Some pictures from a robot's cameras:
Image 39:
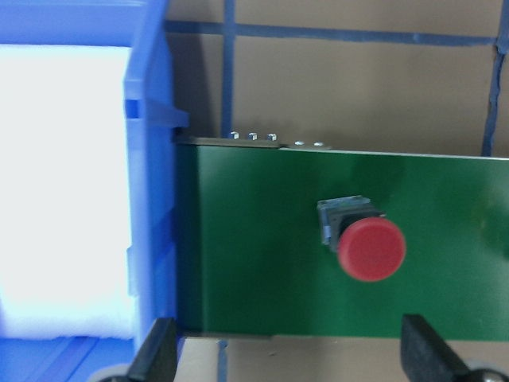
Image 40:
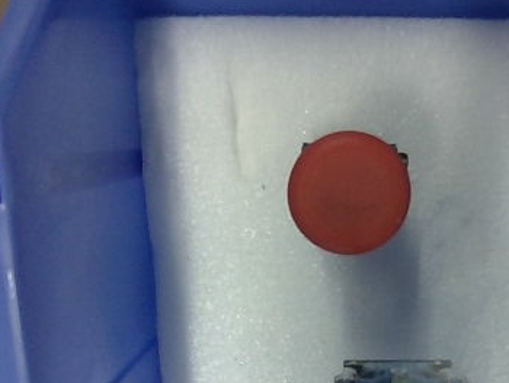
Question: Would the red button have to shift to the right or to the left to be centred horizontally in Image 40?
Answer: left

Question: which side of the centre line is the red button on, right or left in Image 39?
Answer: right

